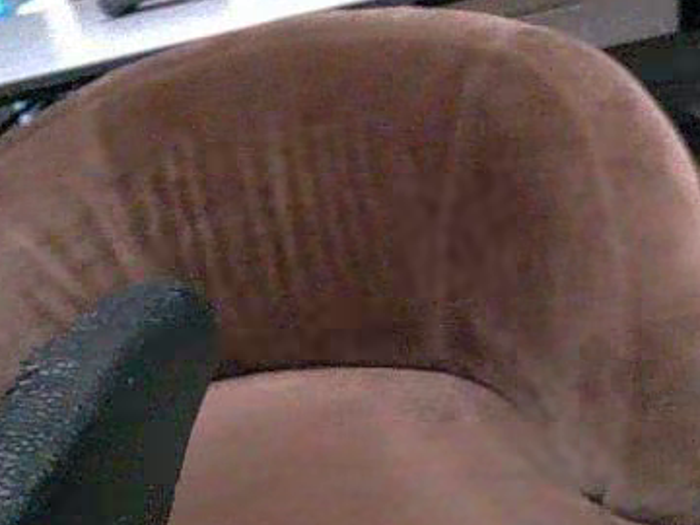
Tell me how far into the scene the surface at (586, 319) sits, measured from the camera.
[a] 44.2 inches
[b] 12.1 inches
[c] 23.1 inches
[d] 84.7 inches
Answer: [c] 23.1 inches
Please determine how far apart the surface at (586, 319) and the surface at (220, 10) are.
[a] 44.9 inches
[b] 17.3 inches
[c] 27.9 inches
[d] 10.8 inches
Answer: [c] 27.9 inches
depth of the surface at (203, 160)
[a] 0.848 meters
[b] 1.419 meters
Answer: [a] 0.848 meters
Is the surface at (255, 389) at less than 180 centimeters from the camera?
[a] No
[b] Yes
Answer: [b] Yes
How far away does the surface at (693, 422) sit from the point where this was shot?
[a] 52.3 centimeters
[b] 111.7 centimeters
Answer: [a] 52.3 centimeters
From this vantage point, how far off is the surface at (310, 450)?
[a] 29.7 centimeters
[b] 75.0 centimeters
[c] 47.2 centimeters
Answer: [b] 75.0 centimeters
